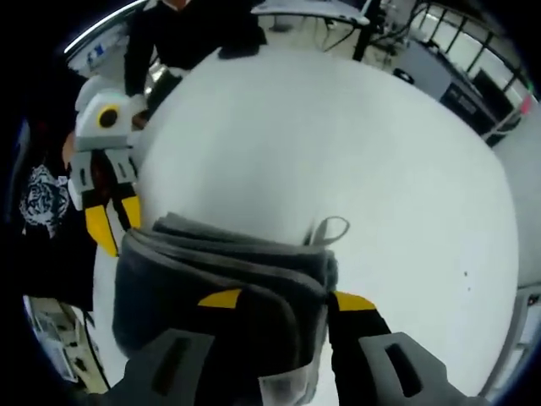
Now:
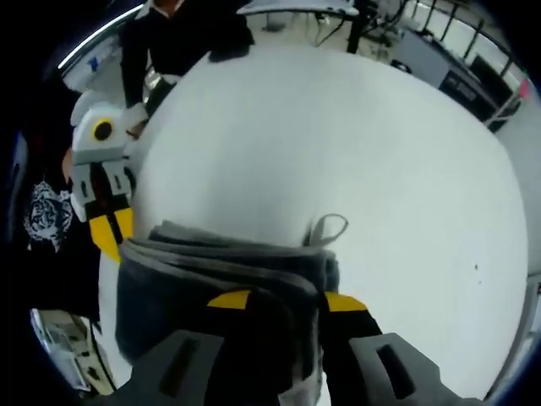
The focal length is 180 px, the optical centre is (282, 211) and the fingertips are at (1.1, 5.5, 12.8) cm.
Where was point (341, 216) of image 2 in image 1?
[343, 219]
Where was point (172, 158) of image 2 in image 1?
[177, 151]
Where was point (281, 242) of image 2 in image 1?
[283, 240]
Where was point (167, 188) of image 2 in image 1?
[171, 180]
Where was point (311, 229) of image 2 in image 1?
[313, 229]
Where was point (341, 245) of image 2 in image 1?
[341, 245]
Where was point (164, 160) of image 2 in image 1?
[168, 153]
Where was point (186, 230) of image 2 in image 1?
[190, 223]
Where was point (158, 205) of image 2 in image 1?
[159, 197]
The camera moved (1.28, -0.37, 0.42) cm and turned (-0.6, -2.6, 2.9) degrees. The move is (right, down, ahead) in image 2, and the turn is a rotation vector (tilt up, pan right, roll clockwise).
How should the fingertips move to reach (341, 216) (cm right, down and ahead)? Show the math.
In image 1: (343, 219)
Lens distortion: too large to triangulate
Depth by eye ≈ 18.0 cm
Right of the camera ≈ 6.1 cm
Down from the camera ≈ 0.6 cm
Offset = (right, down, depth) - fingertips = (6.1, 0.6, 18.0) - (1.1, 5.5, 12.8) = (5.0, -4.9, 5.2) cm
Between the fingers? no
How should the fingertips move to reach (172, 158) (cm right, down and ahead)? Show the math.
In image 1: (177, 151)
Lens distortion: too large to triangulate
Depth by eye ≈ 20.6 cm
Right of the camera ≈ -15.1 cm
Down from the camera ≈ -7.2 cm
Offset = (right, down, depth) - fingertips = (-15.1, -7.2, 20.6) - (1.1, 5.5, 12.8) = (-16.2, -12.7, 7.8) cm
Between the fingers? no
